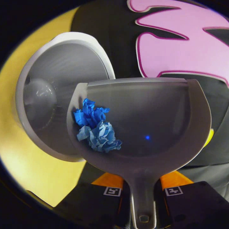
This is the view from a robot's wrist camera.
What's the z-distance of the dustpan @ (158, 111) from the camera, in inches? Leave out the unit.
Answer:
5.5
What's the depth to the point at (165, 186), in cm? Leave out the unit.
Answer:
6.2
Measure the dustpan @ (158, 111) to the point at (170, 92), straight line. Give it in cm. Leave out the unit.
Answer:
3.8
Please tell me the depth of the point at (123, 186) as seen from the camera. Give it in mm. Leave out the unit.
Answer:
74
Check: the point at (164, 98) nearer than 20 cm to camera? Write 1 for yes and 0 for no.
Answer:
1
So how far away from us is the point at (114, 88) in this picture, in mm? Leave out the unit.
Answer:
156
